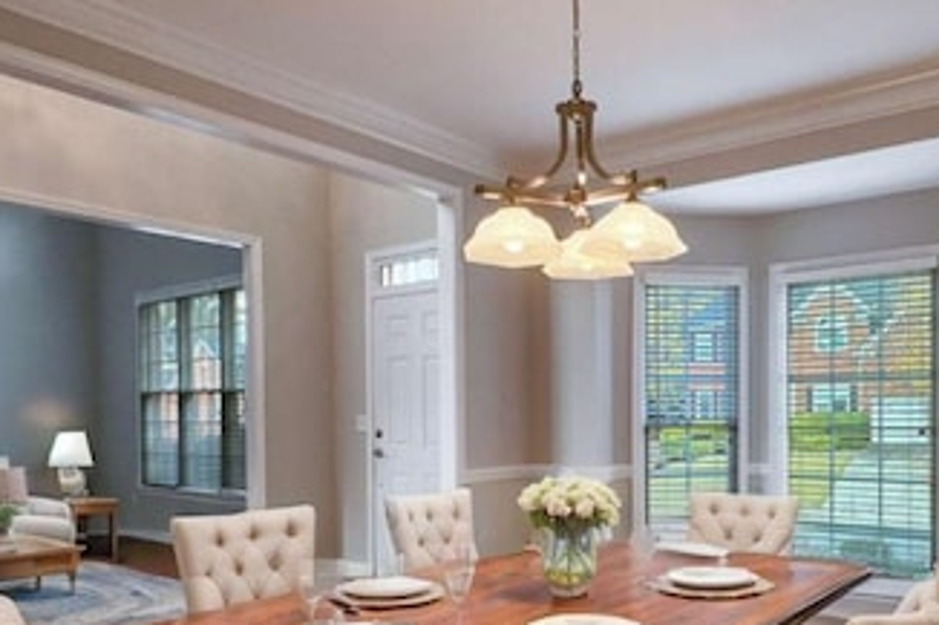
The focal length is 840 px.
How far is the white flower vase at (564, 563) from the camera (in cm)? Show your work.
Edge pixels: (568, 529), (568, 598)
Actual size: about 18.7 cm
Size in the image = 598 - 529 = 69 px
Distance from the camera = focal length * actual size / size in the image = 840 * 18.7 / 69 = 227.7 cm
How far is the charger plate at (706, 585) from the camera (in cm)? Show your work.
Edge pixels: (654, 585), (773, 585)
Actual size: about 33.0 cm
Size in the image = 773 - 654 = 119 px
Distance from the camera = focal length * actual size / size in the image = 840 * 33.0 / 119 = 232.9 cm
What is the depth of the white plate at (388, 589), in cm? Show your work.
Edge pixels: (334, 591), (443, 591)
Actual size: about 30.2 cm
Size in the image = 443 - 334 = 109 px
Distance from the camera = focal length * actual size / size in the image = 840 * 30.2 / 109 = 232.7 cm
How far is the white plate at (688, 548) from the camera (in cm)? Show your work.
Edge pixels: (654, 544), (730, 554)
Actual size: about 26.9 cm
Size in the image = sqrt((730 - 654)^2 + (554 - 544)^2) = 77 px
Distance from the camera = focal length * actual size / size in the image = 840 * 26.9 / 77 = 293.5 cm
